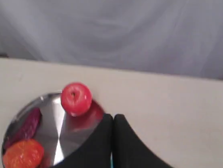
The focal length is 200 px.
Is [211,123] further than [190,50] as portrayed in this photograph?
No

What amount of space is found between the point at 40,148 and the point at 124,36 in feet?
2.402

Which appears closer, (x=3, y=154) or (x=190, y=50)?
(x=3, y=154)

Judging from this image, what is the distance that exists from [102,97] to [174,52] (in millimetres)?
625

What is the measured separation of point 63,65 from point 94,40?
1.431 ft

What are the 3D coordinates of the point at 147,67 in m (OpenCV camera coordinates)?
(0.214, -0.098, 1.168)

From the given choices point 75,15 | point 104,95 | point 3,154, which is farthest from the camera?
point 75,15

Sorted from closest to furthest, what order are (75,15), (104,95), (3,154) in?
(3,154) → (104,95) → (75,15)

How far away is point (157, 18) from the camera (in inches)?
36.68

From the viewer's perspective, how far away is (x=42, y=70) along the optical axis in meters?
0.666

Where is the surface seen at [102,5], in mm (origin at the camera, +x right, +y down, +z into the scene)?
(-42, -359, 908)

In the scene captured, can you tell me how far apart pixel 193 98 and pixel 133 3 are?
509 millimetres

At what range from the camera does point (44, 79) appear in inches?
25.22

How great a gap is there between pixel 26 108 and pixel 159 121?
37.1cm

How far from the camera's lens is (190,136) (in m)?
0.537

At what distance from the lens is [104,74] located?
0.657 meters

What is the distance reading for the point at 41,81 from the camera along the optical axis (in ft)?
2.083

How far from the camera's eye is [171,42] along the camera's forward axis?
102.3cm

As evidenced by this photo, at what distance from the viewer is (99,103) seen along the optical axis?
1.928ft

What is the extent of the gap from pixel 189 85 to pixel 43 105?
450 millimetres

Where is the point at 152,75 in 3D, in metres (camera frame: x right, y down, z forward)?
(0.134, -0.030, 0.661)

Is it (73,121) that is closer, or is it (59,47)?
(73,121)

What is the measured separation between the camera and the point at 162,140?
52.8 centimetres
